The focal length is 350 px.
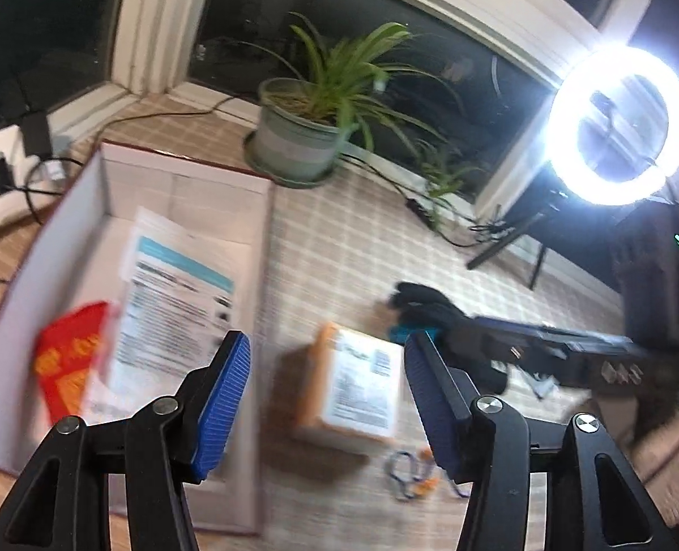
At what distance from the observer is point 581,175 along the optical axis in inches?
16.31

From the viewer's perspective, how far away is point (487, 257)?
0.539 m

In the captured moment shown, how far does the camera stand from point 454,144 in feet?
1.914

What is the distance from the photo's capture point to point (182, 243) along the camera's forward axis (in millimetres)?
317

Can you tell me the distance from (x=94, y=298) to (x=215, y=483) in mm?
198

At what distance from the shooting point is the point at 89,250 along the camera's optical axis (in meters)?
0.294

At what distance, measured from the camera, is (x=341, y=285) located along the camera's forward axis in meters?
0.415

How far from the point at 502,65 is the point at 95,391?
2.200 ft

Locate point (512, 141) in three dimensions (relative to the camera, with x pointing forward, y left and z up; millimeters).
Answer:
(559, -325, 243)

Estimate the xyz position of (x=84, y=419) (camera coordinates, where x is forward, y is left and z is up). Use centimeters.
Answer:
(16.5, 16.0, -9.6)

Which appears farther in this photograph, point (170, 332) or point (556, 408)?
point (556, 408)

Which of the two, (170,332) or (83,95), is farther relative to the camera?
(83,95)

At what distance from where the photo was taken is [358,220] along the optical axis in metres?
0.512

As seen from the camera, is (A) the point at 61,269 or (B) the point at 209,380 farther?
(A) the point at 61,269

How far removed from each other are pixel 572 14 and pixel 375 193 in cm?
46.9

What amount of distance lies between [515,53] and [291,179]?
411mm

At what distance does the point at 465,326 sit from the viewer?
0.169 metres
